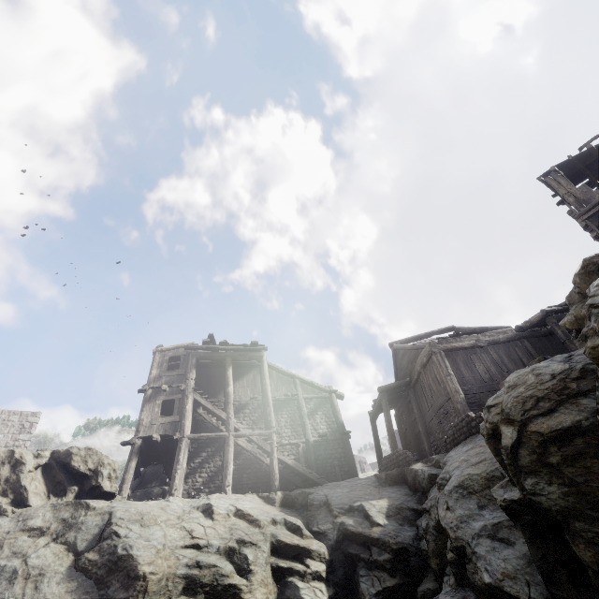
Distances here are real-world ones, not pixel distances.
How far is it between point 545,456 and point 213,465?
1684 centimetres

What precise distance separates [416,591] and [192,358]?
14974mm

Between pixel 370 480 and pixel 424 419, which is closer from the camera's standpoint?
pixel 370 480

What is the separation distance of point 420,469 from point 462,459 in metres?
3.55

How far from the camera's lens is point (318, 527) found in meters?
11.3

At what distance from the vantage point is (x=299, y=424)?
19609 millimetres

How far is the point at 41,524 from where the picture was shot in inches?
344

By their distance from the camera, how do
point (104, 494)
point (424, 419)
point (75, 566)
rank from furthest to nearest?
point (424, 419)
point (104, 494)
point (75, 566)

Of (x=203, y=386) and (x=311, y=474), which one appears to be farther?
(x=203, y=386)

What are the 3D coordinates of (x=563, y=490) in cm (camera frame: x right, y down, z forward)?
(350, 254, 397)

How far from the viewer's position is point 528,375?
5.14m

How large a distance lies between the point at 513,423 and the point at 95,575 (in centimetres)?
1039

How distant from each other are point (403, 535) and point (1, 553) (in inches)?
458

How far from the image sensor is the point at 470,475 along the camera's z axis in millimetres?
7387

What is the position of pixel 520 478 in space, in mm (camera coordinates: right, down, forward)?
(3282, 2658, 4441)

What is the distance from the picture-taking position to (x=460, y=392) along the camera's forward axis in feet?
47.1

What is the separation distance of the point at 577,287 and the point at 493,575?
5230mm

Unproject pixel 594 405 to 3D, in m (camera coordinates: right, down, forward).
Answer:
(4.02, 1.45, 4.07)

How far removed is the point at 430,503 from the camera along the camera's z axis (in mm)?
9008

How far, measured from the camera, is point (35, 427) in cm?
2145

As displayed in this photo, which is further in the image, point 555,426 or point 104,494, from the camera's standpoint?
point 104,494

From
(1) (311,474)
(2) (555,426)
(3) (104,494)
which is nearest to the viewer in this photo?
(2) (555,426)

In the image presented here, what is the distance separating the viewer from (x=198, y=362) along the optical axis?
2062cm
